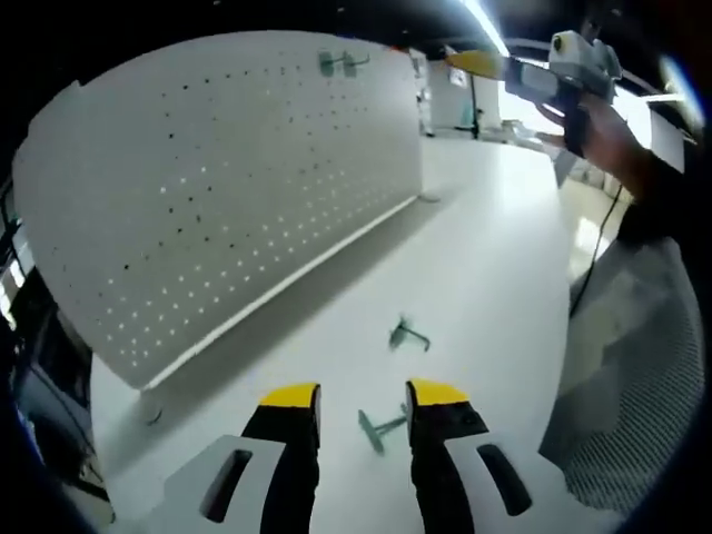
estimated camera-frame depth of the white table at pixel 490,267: 0.321 metres
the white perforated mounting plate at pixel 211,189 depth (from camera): 0.215 metres
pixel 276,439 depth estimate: 0.061 metres
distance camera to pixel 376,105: 0.351 metres
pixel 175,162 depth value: 0.169 metres
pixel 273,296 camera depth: 0.330 metres
